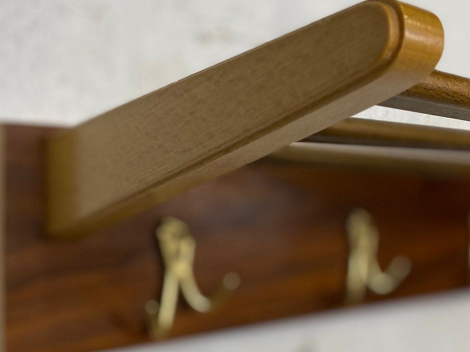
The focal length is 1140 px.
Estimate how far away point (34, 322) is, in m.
0.593
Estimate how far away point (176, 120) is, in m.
0.482
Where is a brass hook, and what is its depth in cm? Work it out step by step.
Position in the image: (180, 279)
Opposite edges: (166, 335), (183, 222)
Span in pixels = sqrt((183 - 166)^2 + (335 - 222)^2) = 114 px
Actual span ≈ 6.5 cm
Depth = focal length * actual span / span in pixels = 1140 * 6.5 / 114 = 65.0 cm
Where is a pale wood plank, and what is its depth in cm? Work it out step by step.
Position in the image: (237, 112)
Opposite edges: (49, 196), (439, 21)
Span in pixels = sqrt((439 - 49)^2 + (196 - 21)^2) = 427 px
Actual span ≈ 17.3 cm
Depth = focal length * actual span / span in pixels = 1140 * 17.3 / 427 = 46.2 cm
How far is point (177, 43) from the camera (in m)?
0.682
